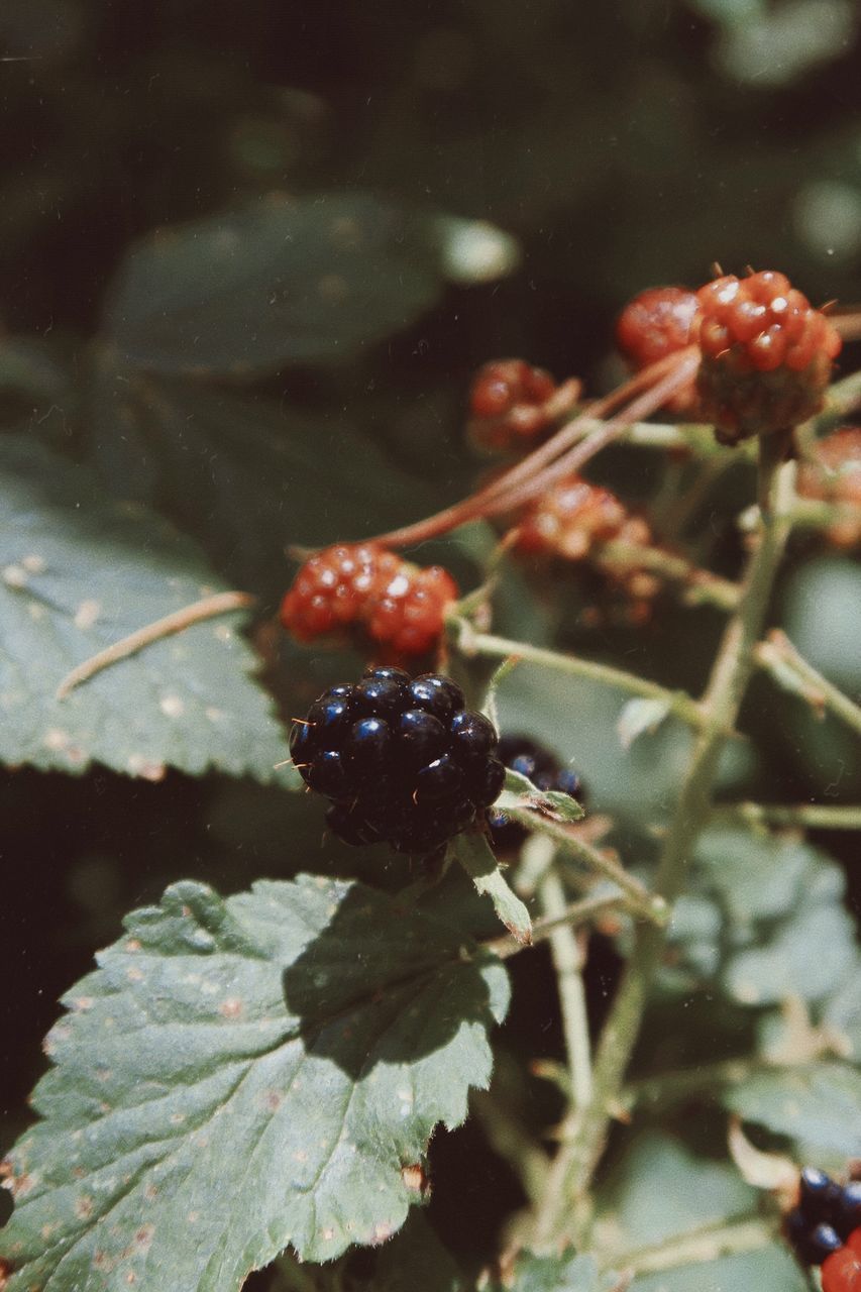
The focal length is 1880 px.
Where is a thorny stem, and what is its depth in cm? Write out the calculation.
Pixel: (671, 862)
Edges: (555, 1236), (787, 468)
Size in pixels = √((787 − 555)² + (1236 − 468)²) = 802 px
True size ≈ 8.0 cm
Depth = focal length × true size ÷ size in pixels = 1880 × 8.0 ÷ 802 = 18.8 cm
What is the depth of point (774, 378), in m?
0.17
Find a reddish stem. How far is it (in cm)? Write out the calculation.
Pixel: (558, 450)
Edges: (386, 545), (698, 359)
Size in pixels = √((698 − 386)² + (545 − 359)²) = 363 px
True size ≈ 3.9 cm
Depth = focal length × true size ÷ size in pixels = 1880 × 3.9 ÷ 363 = 20.2 cm
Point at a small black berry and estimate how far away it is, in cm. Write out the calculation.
Pixel: (538, 775)
Edges: (503, 848), (543, 748)
Size in pixels = √((543 − 503)² + (848 − 748)²) = 108 px
True size ≈ 1.1 cm
Depth = focal length × true size ÷ size in pixels = 1880 × 1.1 ÷ 108 = 19.1 cm
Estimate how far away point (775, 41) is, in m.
0.27
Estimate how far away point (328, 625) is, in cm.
18.3
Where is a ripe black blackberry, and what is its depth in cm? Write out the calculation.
Pixel: (399, 759)
Edges: (293, 730), (500, 789)
Size in pixels = √((500 − 293)² + (789 − 730)²) = 215 px
True size ≈ 1.8 cm
Depth = focal length × true size ÷ size in pixels = 1880 × 1.8 ÷ 215 = 15.7 cm
